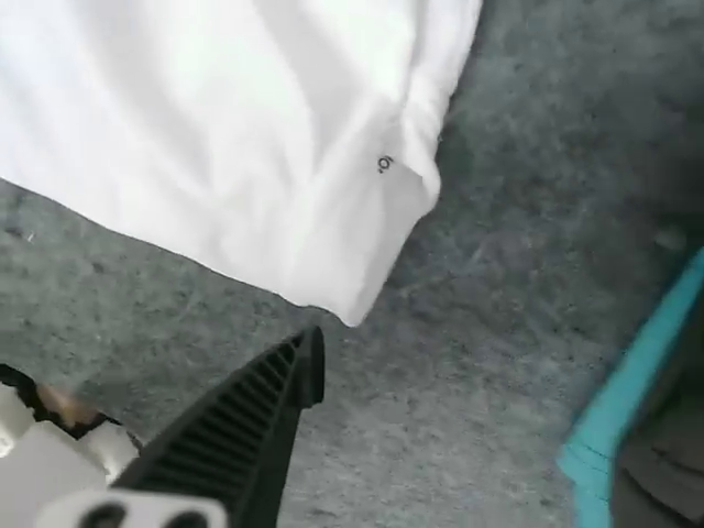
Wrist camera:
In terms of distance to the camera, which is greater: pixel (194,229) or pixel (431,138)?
That's pixel (194,229).

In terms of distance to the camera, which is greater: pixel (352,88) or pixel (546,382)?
That's pixel (546,382).

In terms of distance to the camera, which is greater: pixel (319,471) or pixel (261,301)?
That's pixel (319,471).

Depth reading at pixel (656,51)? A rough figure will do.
Its depth is about 13 cm.

